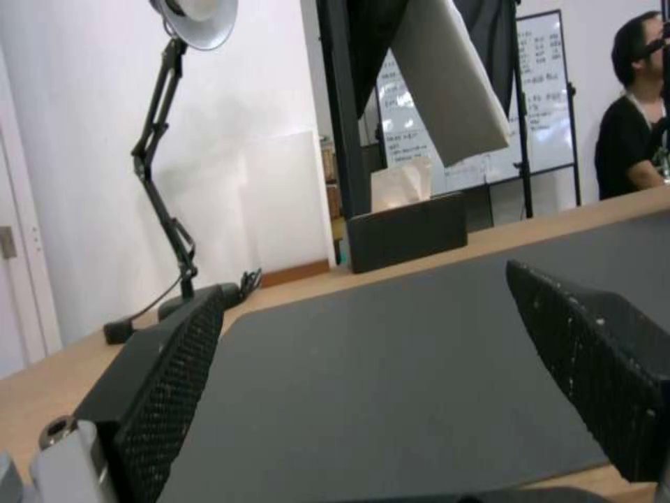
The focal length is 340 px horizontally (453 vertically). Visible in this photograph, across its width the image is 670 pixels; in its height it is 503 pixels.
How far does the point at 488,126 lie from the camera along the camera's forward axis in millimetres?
904

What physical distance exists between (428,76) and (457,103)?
12.4cm

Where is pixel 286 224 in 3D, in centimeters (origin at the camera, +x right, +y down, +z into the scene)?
(-11.2, -4.8, 78.3)

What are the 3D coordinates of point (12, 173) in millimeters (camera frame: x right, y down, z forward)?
(-684, -125, 713)

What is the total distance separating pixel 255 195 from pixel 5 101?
521 mm

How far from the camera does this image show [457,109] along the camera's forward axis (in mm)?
959

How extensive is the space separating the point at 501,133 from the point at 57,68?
1.03 m

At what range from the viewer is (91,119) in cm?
72.5

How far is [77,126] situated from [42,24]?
0.520 ft

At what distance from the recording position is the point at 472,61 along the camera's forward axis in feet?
2.77

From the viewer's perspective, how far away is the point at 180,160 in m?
0.76

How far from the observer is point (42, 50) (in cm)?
69.6

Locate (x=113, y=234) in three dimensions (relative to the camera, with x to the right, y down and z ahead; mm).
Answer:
(-501, -30, 761)

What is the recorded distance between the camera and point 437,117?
3.546 feet

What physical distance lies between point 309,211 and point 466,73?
0.49 metres

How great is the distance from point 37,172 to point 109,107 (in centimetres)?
18.4

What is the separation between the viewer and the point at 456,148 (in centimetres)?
107.8

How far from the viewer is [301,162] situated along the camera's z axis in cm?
77.4
